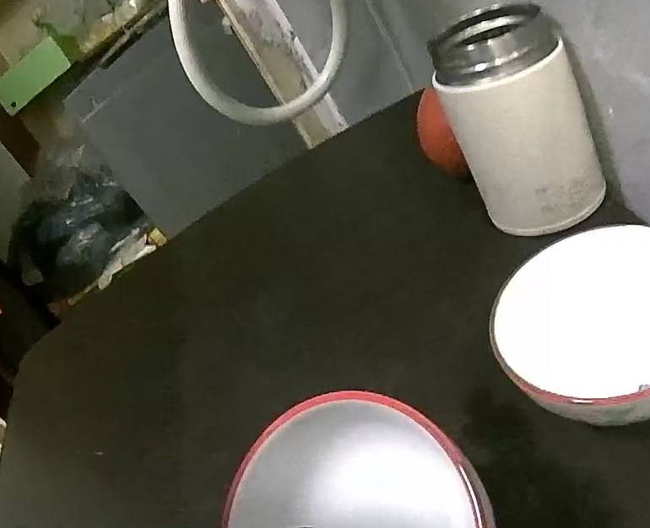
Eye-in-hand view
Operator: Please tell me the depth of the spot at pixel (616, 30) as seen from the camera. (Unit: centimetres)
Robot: 21.9cm
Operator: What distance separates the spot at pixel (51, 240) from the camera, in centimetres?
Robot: 166.4cm
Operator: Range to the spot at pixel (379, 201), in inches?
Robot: 16.5in
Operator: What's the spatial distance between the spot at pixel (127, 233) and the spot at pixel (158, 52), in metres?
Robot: 0.752m
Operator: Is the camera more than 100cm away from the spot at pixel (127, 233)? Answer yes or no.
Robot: yes
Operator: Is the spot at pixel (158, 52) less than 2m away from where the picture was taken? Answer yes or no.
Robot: yes
